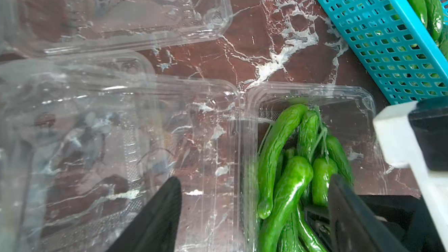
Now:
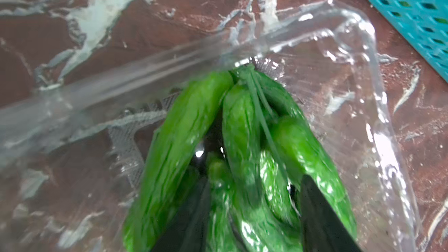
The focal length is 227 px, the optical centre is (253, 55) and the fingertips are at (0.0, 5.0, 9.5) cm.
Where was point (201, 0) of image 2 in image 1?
[303, 78]
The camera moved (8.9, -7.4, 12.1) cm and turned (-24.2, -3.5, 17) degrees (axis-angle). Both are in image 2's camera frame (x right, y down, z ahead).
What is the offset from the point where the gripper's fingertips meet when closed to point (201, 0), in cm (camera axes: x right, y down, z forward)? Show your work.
Match in image 1: (303, 78)
Lens distortion: small
Without the rotation = (303, 78) rotated by (24.2, 3.5, -17) degrees = (311, -39)
Disparity in x = 311 - 201 = 110 px
Pixels from centre = 311 - 253 = 58 px
Depth = (focal length · move right - pixels from centre · move ahead) / disparity = (227 · 8.9 - 58 · 12.1) / 110 = (2020.3 - 701.8) / 110 = 1318.5 / 110 = 12.0 cm
Right of the camera ≈ -2.7 cm
Down from the camera ≈ -2.7 cm
From the fingertips = (right, down, depth) - fingertips = (-2.7, -2.7, 12.0) - (0.0, 5.0, 9.5) = (-2.7, -7.7, 2.5) cm
Between the fingers? no
